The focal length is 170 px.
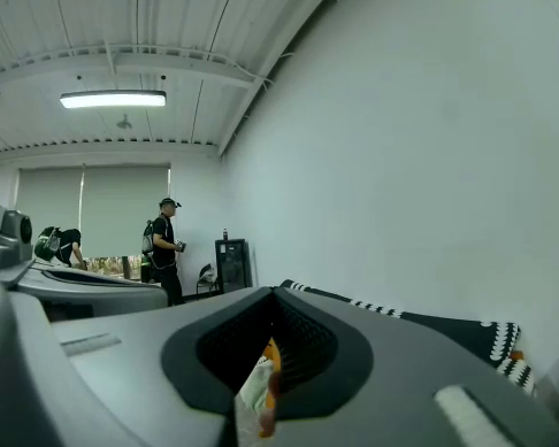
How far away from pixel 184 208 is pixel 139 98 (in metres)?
1.93

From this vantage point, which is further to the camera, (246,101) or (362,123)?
(246,101)

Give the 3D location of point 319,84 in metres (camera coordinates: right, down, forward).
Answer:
(0.292, -0.980, 0.996)

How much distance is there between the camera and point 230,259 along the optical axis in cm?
220.1

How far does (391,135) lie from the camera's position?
680 mm

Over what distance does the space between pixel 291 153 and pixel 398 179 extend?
0.90m

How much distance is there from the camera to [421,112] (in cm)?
53.5

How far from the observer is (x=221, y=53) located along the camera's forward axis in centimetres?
117.7

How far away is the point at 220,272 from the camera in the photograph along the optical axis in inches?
84.83

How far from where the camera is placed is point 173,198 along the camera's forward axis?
272.3 centimetres

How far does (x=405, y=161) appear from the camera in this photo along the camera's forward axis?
2.136 feet

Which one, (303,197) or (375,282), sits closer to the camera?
(375,282)

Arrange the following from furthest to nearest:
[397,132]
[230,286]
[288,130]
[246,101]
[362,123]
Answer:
[230,286]
[246,101]
[288,130]
[362,123]
[397,132]

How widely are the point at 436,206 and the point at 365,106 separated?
62.1 centimetres

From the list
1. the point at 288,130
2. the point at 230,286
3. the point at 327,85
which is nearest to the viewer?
the point at 327,85

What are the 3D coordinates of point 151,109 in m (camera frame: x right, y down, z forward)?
(-1.735, -1.500, 1.710)

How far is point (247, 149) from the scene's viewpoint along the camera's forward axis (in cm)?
216.6

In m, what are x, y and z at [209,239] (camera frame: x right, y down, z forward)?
(-1.220, 0.297, 2.934)

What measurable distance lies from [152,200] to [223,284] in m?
2.05

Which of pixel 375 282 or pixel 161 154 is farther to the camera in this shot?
pixel 161 154

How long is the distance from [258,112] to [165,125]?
5.111 ft

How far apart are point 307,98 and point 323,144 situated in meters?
0.44

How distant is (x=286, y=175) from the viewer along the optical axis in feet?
4.79
